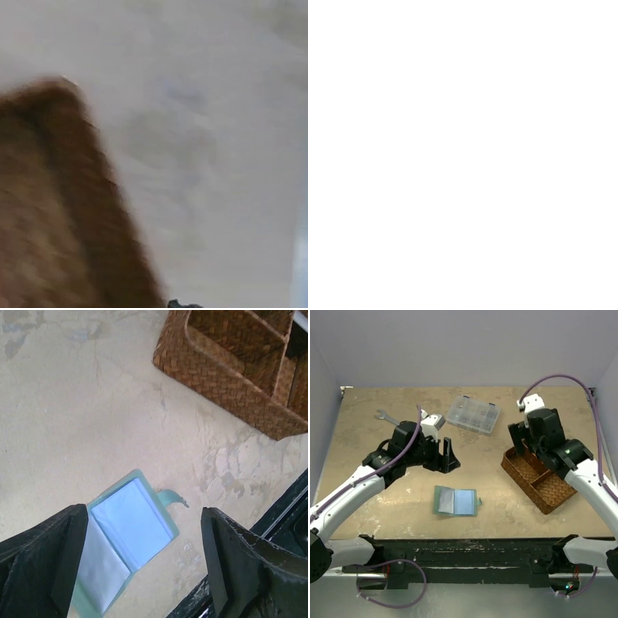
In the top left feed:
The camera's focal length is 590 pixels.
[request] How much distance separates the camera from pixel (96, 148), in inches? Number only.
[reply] 14.2
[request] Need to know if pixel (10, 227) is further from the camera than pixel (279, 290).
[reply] No.
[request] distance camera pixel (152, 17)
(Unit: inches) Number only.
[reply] 19.2
